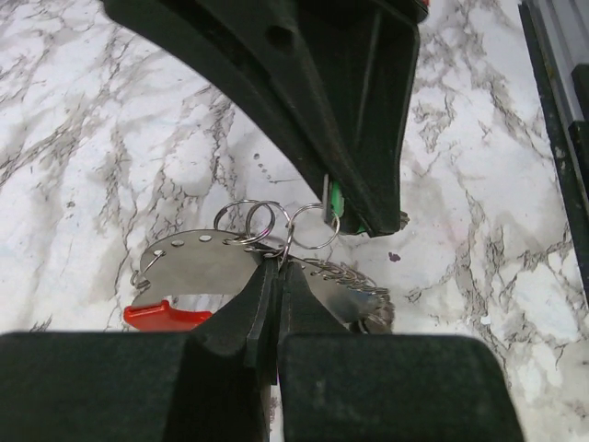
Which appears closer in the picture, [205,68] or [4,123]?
[205,68]

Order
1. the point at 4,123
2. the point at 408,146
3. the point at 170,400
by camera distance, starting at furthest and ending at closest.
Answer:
the point at 4,123, the point at 408,146, the point at 170,400

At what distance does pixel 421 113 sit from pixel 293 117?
11.21 inches

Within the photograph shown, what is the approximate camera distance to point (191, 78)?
40.6 centimetres

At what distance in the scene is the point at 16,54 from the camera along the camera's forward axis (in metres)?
0.436

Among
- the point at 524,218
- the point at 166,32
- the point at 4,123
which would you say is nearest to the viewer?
the point at 166,32

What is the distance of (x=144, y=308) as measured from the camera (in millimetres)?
166

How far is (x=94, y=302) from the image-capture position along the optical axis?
0.859 feet

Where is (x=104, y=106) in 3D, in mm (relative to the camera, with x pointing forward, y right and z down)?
(381, -206, -127)

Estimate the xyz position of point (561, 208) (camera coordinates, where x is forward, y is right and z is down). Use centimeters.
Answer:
(30.4, 22.5, -1.4)

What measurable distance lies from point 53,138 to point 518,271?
0.437m

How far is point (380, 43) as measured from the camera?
0.452 ft

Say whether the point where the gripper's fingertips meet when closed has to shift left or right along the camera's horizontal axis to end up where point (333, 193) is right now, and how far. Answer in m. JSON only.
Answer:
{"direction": "right", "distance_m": 0.020}

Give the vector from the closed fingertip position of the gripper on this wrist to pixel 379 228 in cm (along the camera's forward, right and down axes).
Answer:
(-1.2, 3.8, -1.8)

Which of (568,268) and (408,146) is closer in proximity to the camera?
(568,268)

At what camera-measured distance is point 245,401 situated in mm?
63

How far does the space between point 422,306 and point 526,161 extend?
0.187 meters

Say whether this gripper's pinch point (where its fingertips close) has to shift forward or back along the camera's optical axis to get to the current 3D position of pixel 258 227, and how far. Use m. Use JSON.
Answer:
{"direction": "forward", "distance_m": 0.146}

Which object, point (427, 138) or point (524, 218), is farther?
point (427, 138)

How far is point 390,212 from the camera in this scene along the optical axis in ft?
0.455

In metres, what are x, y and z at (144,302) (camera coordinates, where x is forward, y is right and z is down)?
(0.171, -0.073, 0.037)

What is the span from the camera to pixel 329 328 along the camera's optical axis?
0.268 ft

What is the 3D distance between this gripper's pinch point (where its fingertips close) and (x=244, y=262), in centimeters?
2.0

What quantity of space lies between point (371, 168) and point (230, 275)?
0.079 meters

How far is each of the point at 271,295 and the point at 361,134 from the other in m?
0.066

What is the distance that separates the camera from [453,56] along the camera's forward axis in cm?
42.4

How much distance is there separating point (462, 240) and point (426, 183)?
0.201 feet
